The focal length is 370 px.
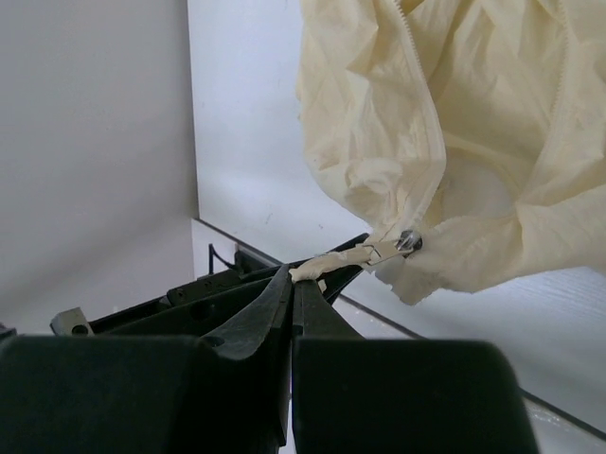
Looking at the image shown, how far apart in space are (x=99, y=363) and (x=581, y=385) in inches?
14.90

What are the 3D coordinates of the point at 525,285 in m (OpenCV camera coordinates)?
(0.186, 0.053, 0.321)

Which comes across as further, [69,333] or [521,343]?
[521,343]

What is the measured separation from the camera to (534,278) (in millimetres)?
313

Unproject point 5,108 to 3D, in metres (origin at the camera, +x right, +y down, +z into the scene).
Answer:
(-0.476, -0.180, 0.571)

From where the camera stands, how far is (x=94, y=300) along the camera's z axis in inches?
28.77

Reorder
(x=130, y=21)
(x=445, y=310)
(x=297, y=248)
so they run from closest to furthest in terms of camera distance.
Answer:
(x=445, y=310) < (x=297, y=248) < (x=130, y=21)

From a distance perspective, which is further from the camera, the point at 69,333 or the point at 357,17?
the point at 357,17

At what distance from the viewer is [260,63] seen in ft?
1.810

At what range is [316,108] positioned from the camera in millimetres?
358

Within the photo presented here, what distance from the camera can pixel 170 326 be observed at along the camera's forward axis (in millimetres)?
149

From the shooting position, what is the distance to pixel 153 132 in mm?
730

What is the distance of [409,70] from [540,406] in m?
0.319

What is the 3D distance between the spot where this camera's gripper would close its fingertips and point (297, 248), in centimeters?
41.4

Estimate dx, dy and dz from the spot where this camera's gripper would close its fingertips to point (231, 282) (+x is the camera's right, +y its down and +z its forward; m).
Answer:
(-0.038, 0.013, 0.057)

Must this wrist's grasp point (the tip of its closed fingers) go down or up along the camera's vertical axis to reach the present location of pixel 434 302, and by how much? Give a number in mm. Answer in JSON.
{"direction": "down", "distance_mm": 64}

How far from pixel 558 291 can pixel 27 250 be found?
768 millimetres

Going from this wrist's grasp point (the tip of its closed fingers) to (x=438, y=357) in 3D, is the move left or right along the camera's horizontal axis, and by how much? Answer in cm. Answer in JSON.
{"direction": "right", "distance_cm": 1.7}

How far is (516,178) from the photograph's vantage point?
311 millimetres

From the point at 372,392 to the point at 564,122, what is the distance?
11.81 inches

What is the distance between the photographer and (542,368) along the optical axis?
0.321m

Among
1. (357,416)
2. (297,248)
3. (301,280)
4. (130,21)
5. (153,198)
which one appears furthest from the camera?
(153,198)

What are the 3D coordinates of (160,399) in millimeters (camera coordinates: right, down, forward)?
(-12, 14, 30)

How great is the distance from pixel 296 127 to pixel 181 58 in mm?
374

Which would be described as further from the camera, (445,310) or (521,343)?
(445,310)

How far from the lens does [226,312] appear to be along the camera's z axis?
15.7 cm

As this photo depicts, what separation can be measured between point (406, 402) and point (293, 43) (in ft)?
1.728
